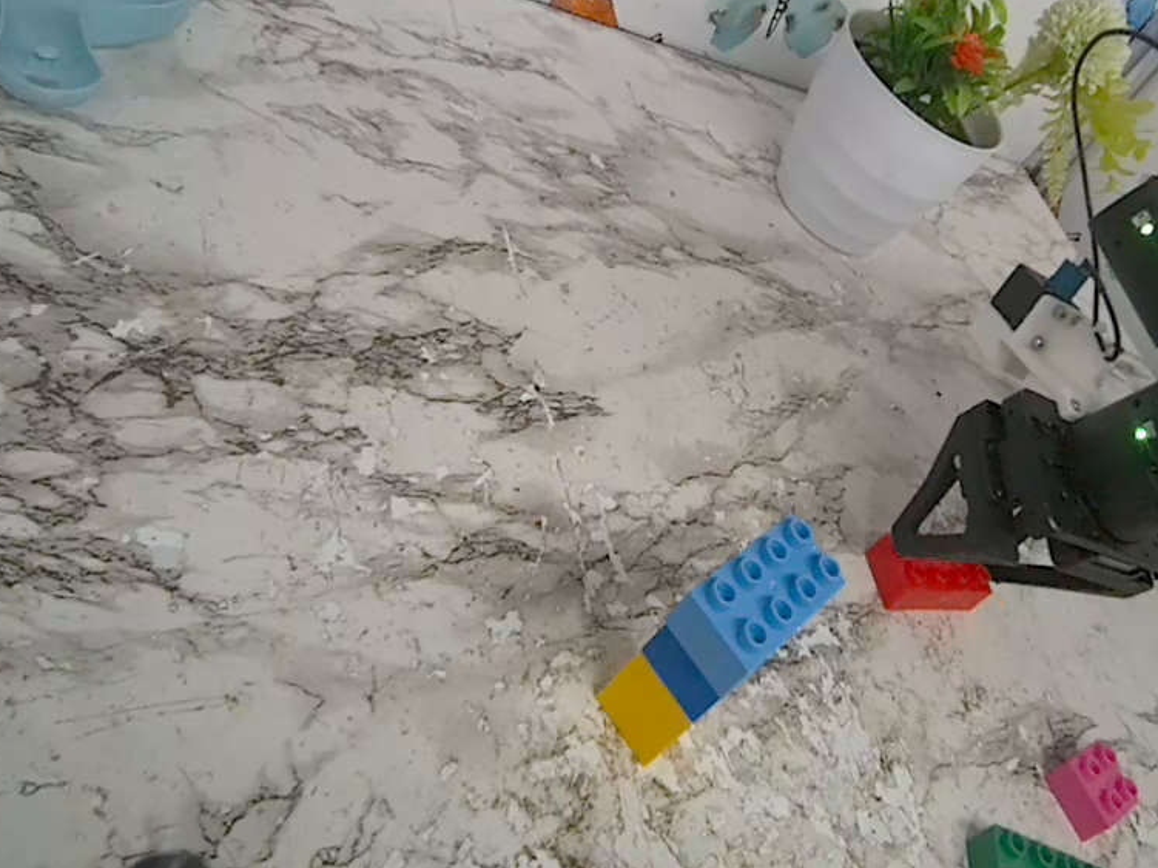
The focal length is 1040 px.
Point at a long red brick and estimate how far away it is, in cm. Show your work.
Position in the image: (925, 575)
Opposite edges: (870, 569), (983, 602)
Size in the image = sqrt((983 - 870)^2 + (602 - 569)^2) = 118 px
Real size ≈ 6.3 cm
Distance from the camera = focal length * real size / size in the image = 1040 * 6.3 / 118 = 55.5 cm
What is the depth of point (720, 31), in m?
0.827
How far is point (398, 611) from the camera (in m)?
0.389
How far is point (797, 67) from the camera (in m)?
0.879
